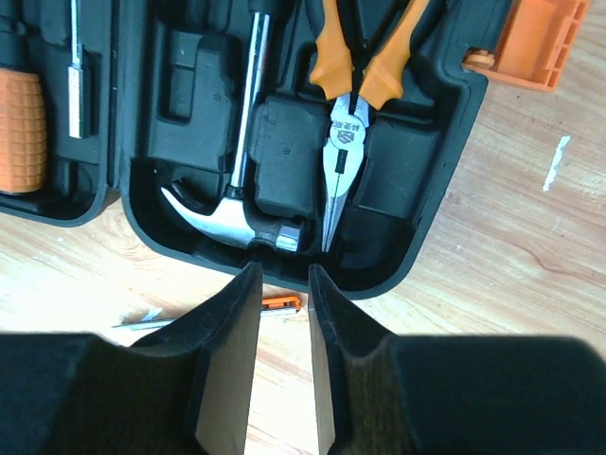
Using the usual image convention with the origin at the top-left corner, which has a smaller row index: the hammer at (237, 223) or the orange-handled screwdriver at (22, 103)?
the orange-handled screwdriver
If objects were handed over in order from the top of the image to the bottom, which of the hammer at (237, 223) or the orange-handled pliers at (333, 71) would be handed over last?
the hammer
To slide the orange-handled pliers at (333, 71) toward the orange-handled screwdriver at (22, 103), which way should I push it, left or right, from the camera's view?
left
In 'from the camera, the orange-handled screwdriver at (22, 103) is on the ___ of the orange-handled pliers at (333, 71)', which option is incorrect, left or right?
right
If the hand sits mid-frame, which side of it, left or right, has more room to spare because of the tool case at (167, 61)?
right
